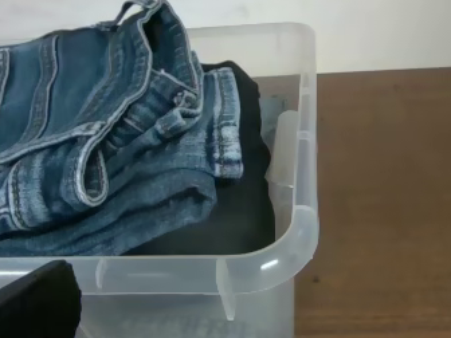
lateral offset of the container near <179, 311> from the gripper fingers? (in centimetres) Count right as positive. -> -4.2
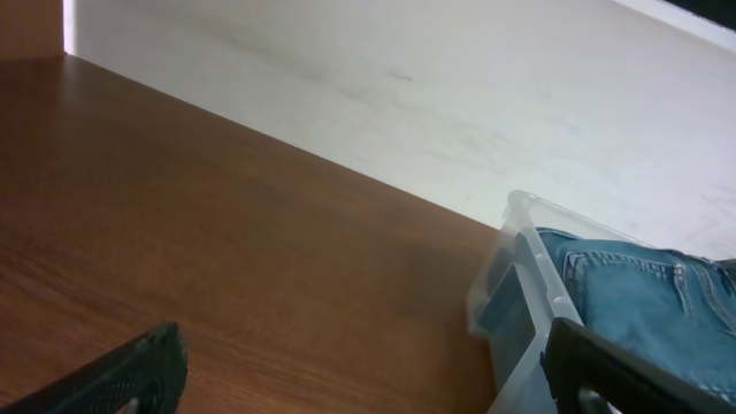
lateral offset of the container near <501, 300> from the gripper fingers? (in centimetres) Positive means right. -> 13.2
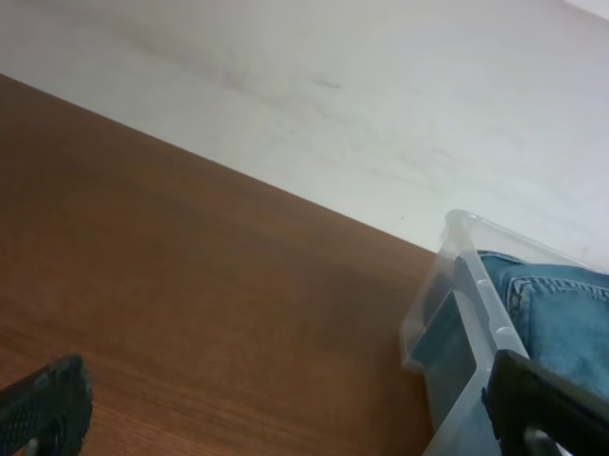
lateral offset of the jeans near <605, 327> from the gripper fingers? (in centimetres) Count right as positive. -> 23.6
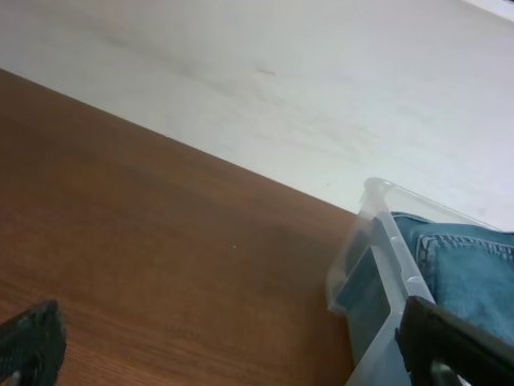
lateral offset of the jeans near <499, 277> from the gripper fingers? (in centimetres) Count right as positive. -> 23.6
